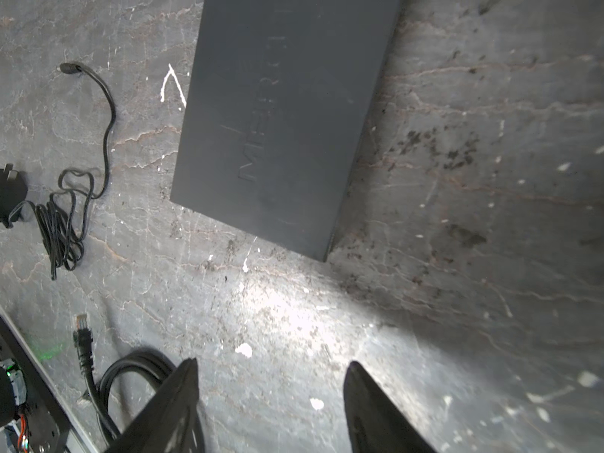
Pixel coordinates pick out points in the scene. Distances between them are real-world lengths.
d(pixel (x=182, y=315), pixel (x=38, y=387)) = 24.6 centimetres
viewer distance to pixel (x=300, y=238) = 12.2 centimetres
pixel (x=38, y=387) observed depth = 25.2 centimetres
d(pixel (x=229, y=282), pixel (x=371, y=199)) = 10.1 centimetres
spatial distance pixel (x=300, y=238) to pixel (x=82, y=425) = 31.4 centimetres
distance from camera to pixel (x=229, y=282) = 16.5 centimetres
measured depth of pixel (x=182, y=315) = 18.1 centimetres
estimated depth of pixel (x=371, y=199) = 13.4 centimetres
